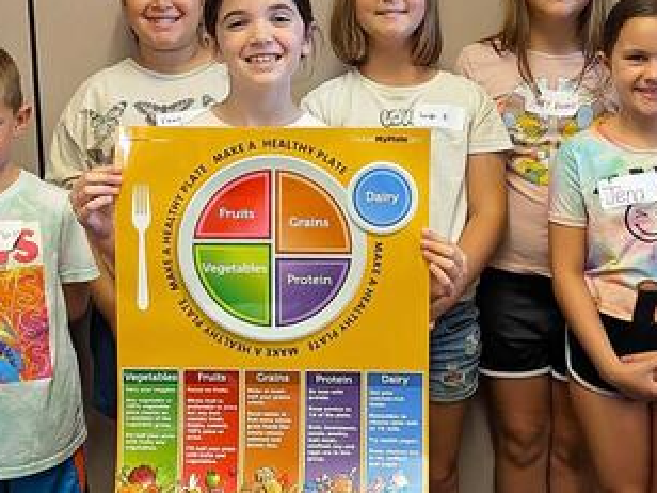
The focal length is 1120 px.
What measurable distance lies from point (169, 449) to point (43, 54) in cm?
107

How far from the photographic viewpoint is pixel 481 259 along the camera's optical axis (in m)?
2.23

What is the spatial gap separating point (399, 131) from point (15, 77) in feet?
2.64

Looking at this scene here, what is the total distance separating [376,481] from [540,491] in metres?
0.80

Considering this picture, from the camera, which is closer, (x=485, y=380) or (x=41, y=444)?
(x=41, y=444)

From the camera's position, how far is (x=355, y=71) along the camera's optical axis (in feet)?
7.78

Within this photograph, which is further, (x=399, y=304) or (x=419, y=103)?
(x=419, y=103)

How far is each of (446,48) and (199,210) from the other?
0.93 meters

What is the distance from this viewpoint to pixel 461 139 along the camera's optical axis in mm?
2247

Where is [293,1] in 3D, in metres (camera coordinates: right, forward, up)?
(-0.06, 2.01, 0.44)

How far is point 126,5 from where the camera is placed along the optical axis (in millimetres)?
2359

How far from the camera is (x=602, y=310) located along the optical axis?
2.14 meters

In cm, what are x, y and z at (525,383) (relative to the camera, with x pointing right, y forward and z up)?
(43, 243, -30)

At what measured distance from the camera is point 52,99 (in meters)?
2.55

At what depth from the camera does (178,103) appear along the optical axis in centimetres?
238

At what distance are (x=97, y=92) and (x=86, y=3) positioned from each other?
0.83 ft

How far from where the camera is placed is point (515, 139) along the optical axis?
2348mm

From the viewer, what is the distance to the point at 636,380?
2.09 m

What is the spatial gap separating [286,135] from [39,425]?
2.58ft

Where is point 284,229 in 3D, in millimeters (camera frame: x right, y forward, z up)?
(-72, 1862, 28)

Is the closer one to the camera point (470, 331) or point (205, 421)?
point (205, 421)
